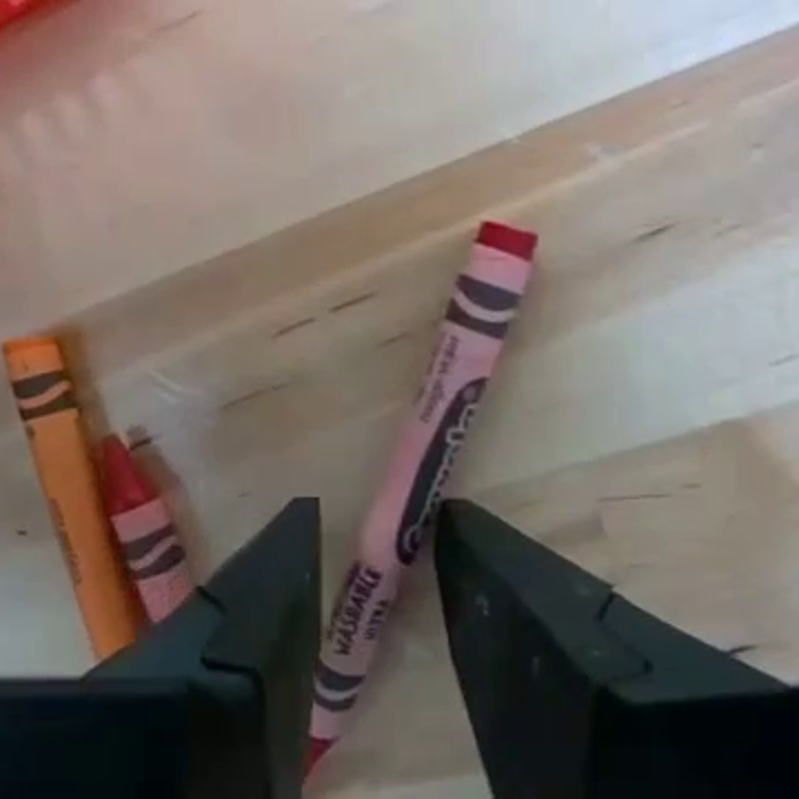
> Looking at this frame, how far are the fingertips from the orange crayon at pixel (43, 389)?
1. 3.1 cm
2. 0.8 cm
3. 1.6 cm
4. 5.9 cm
4
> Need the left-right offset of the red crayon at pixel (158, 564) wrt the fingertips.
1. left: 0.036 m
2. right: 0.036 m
1
